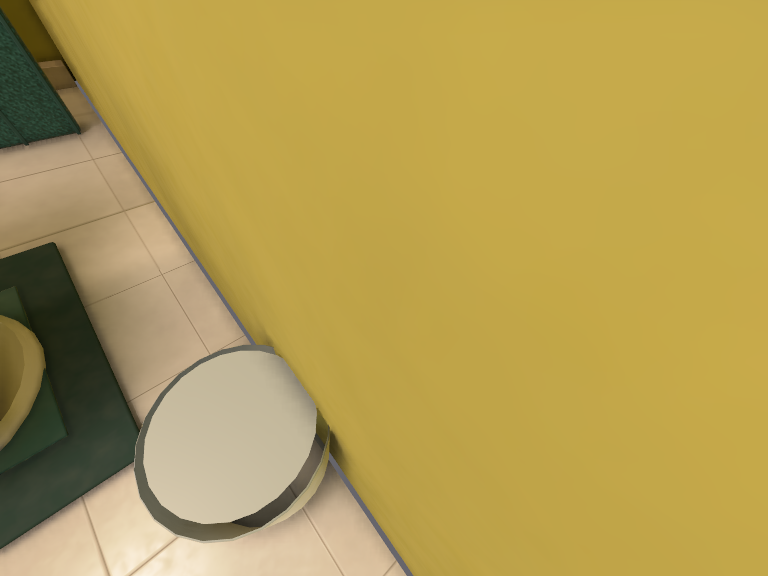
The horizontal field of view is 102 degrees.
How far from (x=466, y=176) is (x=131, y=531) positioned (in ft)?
2.78

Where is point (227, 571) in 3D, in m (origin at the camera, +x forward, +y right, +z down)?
(0.565, -0.283, 0.513)

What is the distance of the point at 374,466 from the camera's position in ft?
1.10

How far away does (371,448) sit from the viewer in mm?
298

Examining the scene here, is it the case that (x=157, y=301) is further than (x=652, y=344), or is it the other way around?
(x=157, y=301)

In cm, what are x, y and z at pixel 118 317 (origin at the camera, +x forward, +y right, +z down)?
(79.3, -67.4, 7.5)

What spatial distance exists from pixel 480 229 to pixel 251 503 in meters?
0.46

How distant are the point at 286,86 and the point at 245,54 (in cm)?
2.8

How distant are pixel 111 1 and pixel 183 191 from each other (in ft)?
0.77

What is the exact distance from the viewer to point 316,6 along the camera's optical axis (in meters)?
0.08

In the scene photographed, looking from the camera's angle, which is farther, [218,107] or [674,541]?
[218,107]

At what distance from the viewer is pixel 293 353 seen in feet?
1.26

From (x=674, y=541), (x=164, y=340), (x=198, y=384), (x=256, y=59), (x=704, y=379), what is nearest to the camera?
(x=704, y=379)

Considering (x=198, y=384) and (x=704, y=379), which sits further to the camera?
(x=198, y=384)

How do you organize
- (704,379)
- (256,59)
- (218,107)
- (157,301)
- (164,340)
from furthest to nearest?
1. (157,301)
2. (164,340)
3. (218,107)
4. (256,59)
5. (704,379)

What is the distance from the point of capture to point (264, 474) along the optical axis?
0.41 meters

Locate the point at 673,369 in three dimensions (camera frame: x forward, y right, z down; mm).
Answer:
(54, 50, 14)

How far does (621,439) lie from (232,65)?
0.18 metres

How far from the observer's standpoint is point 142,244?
36.38 inches

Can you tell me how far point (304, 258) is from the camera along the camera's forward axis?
6.89 inches

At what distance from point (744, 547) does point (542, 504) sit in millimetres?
57

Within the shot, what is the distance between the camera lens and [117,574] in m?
0.54

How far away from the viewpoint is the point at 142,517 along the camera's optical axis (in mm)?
589
